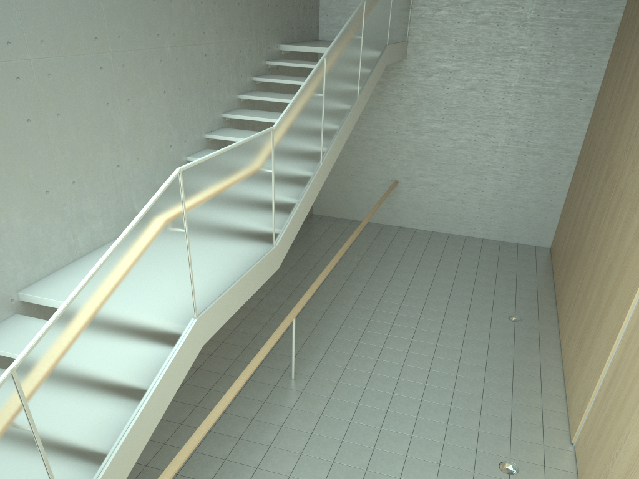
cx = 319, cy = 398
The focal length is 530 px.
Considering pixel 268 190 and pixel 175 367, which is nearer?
pixel 175 367

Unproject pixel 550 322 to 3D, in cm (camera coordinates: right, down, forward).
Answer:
(329, -108, 753)

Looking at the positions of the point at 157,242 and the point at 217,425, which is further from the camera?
the point at 217,425

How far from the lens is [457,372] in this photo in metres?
6.39

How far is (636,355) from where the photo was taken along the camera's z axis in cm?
417

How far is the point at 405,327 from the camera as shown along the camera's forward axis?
23.7 ft

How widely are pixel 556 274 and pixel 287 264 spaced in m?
4.38

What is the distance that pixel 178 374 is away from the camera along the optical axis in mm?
3686

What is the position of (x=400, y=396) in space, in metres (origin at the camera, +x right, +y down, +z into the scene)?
(0.90, -0.01, 5.93)

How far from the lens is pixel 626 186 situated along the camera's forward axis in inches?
216

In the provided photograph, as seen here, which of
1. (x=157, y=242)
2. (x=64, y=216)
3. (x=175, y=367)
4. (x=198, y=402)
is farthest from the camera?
(x=198, y=402)

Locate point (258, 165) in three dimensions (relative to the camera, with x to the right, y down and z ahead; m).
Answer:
(-0.49, -1.87, 4.25)

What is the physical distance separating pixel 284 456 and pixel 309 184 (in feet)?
9.34

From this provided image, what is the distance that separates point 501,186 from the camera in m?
9.62

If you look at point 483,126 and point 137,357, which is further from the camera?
point 483,126

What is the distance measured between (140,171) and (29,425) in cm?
373

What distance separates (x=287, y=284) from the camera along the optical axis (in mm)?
8189

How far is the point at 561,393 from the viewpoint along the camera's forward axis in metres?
6.11

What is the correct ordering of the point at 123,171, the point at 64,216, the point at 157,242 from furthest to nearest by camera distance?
the point at 123,171, the point at 64,216, the point at 157,242

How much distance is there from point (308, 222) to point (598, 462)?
769cm

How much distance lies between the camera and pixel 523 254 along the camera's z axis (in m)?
9.63

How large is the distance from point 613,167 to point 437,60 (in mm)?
4160

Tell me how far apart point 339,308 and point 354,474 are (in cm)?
336
